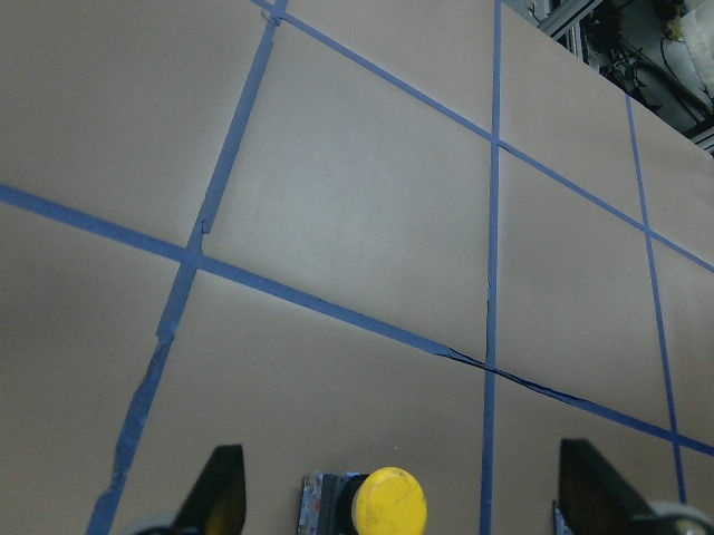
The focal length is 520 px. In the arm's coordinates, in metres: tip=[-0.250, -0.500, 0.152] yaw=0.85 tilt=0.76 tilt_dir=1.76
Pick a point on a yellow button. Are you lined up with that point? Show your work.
Yellow button: pixel (391, 502)
Spot straight below the gripper: (242, 488)
Error right in the image ≈ 0.048 m
Error up in the image ≈ -0.010 m
Image right, in the arm's axes = (cos(yaw), sin(yaw)) = (cos(0.85), sin(0.85)) = (0.660, 0.751)
Image up, in the arm's axes = (-sin(yaw), cos(yaw)) = (-0.751, 0.660)
Move = error right × image right + error up × image up = 0.048 × (0.660, 0.751) + (-0.010) × (-0.751, 0.660) = (0.039, 0.029) m
Target = tip + move = (-0.250, -0.500) + (0.039, 0.029) = (-0.211, -0.471) m
Distance to move = √(0.039² + 0.029²) = 0.049 m
Lined up (within 0.02 m)? 0.049 ≥ 0.02, so no
